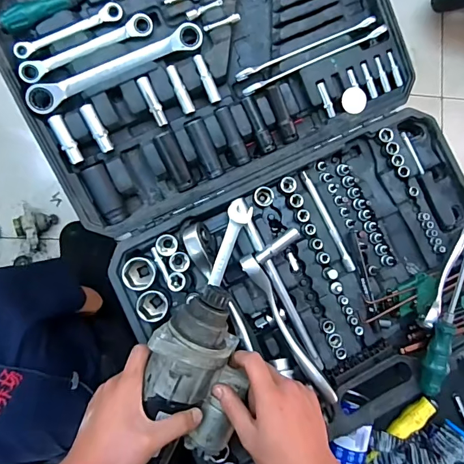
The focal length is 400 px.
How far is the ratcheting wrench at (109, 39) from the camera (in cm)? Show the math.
Edges: (19, 76), (152, 21)
Physical span across the line of sight ≈ 17.9 cm
Span in the image = √((152 − 19)² + (76 − 21)²) = 144 px
Depth = focal length × physical span ÷ span in the image = 400 × 17.9 ÷ 144 = 49.7 cm
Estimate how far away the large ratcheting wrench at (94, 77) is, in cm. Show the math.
Edges: (26, 106), (203, 33)
Physical span across the line of sight ≈ 24.1 cm
Span in the image = √((203 − 26)² + (106 − 33)²) = 191 px
Depth = focal length × physical span ÷ span in the image = 400 × 24.1 ÷ 191 = 50.5 cm
